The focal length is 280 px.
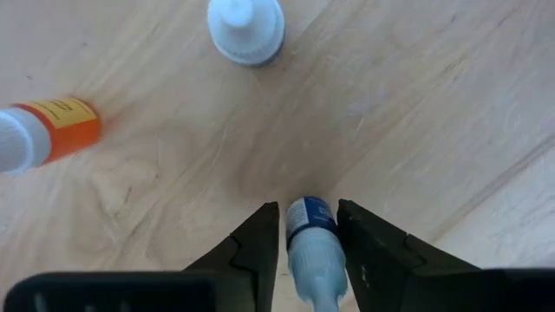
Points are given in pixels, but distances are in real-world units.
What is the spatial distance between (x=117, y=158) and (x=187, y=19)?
0.059 metres

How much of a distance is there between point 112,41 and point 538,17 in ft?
0.478

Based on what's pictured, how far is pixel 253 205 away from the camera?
11.7 centimetres

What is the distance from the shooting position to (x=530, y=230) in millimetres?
122

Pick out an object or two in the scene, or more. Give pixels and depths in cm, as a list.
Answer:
- orange bottle (48,130): 8.3 cm
- tiny blue food coloring bottle (310,227): 8.8 cm

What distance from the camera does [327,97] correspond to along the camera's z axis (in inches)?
4.06

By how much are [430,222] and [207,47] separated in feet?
0.375

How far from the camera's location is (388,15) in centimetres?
9.4

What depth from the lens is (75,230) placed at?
12.0 cm

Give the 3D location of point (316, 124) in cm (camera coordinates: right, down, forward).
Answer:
(1.4, -1.3, 10.6)

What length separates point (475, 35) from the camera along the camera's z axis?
0.096 m

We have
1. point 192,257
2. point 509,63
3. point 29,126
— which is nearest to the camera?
point 29,126

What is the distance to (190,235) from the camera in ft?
0.399

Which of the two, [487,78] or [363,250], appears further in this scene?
[487,78]

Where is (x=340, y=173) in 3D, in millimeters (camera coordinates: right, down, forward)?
(24, 6, 113)

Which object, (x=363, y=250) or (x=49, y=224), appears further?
(x=49, y=224)

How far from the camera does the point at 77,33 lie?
0.095 metres

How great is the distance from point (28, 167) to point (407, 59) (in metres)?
0.126
